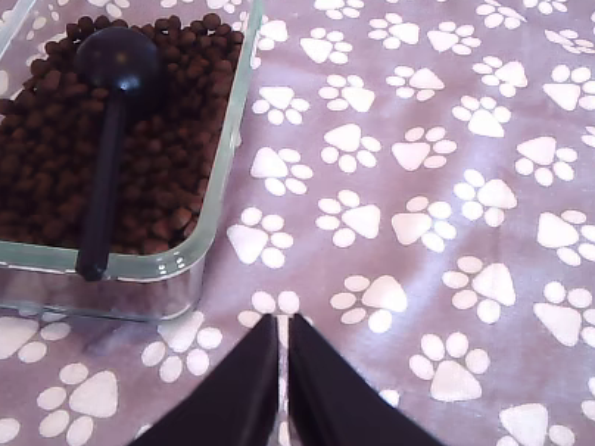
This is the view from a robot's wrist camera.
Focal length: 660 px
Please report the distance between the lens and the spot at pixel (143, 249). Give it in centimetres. 25.1
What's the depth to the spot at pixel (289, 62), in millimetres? 394
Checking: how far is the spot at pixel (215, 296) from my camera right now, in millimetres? 294
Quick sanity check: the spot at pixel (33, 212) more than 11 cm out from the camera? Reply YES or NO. YES
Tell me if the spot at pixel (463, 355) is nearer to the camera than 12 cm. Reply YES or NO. NO
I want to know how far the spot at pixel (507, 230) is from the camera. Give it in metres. 0.326
